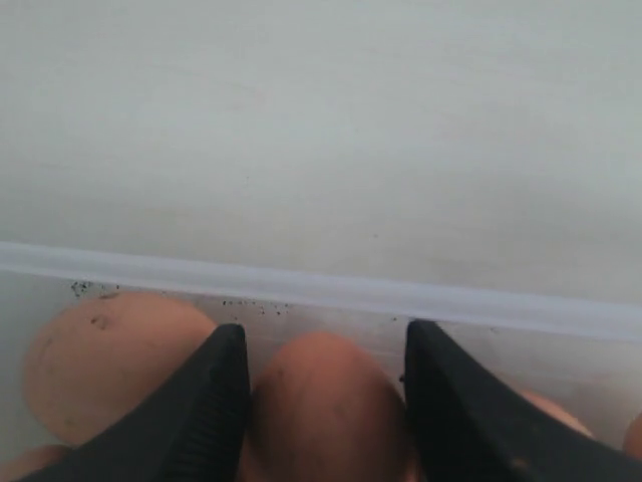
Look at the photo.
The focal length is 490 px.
1. Relative to the gripper's current aim, how far over and up or down is the brown egg at (110, 348) (centimeters)? Round it.
5 centimetres to the left / 0 centimetres up.
